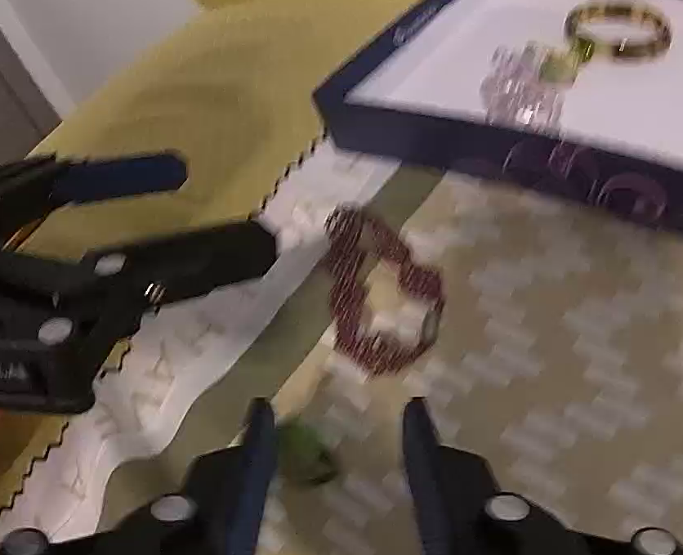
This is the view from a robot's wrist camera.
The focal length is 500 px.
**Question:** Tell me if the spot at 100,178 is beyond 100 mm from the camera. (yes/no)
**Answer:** Yes.

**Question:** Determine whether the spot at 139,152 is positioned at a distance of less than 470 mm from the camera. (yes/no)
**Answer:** Yes.

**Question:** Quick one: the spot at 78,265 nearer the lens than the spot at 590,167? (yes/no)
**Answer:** Yes.

